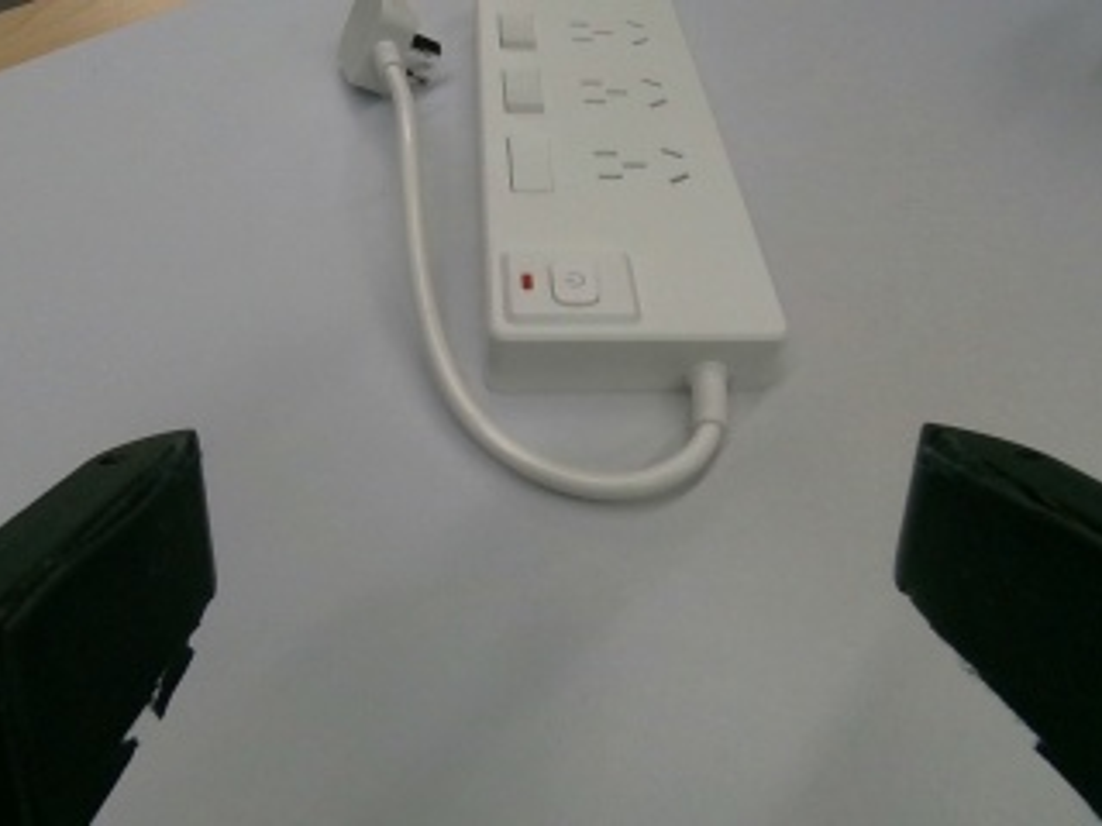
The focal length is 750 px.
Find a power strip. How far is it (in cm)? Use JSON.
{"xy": [628, 287], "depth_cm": 21.7}
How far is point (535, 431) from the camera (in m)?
0.219
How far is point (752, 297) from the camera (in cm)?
21.9
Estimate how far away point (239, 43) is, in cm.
33.9
